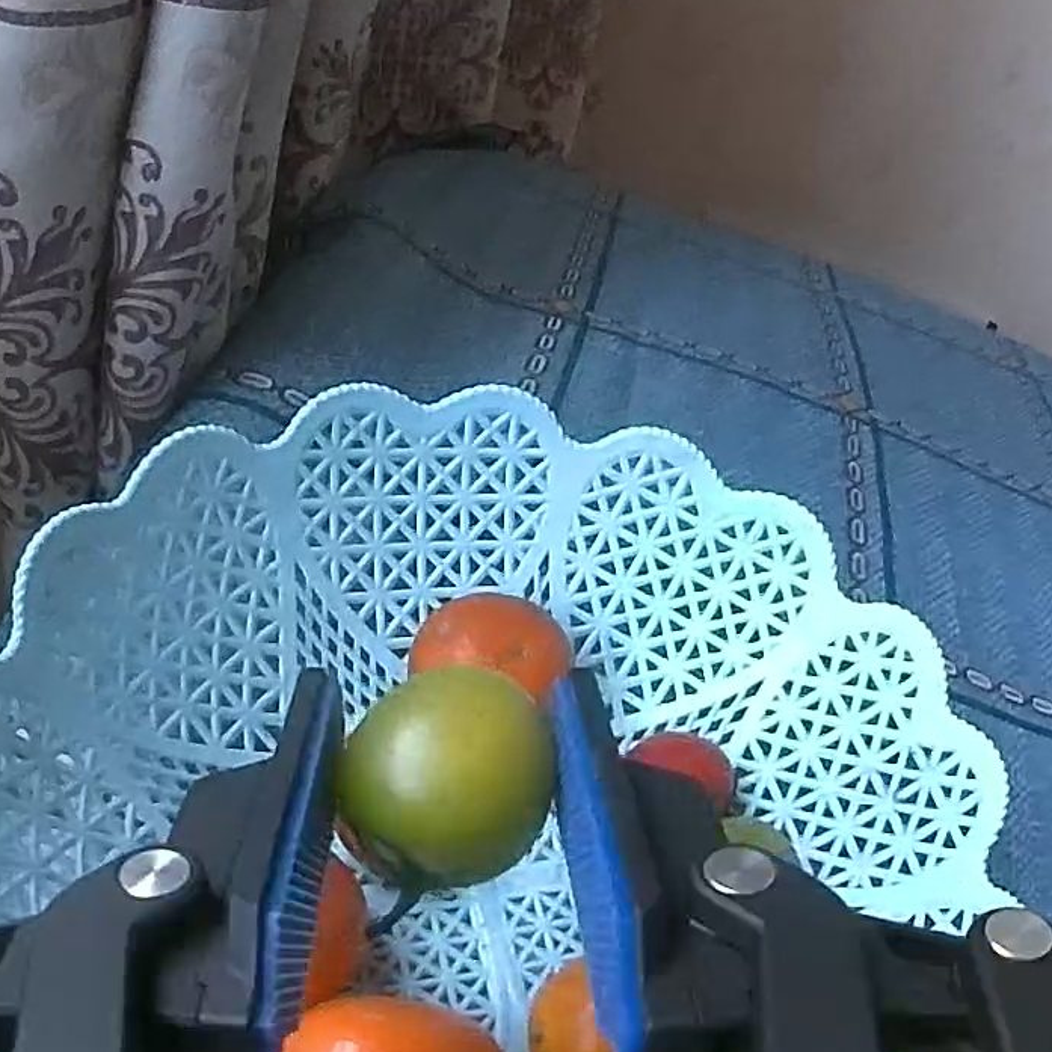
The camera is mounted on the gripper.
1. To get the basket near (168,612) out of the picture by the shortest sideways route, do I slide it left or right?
left
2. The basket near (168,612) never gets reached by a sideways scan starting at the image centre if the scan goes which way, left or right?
right
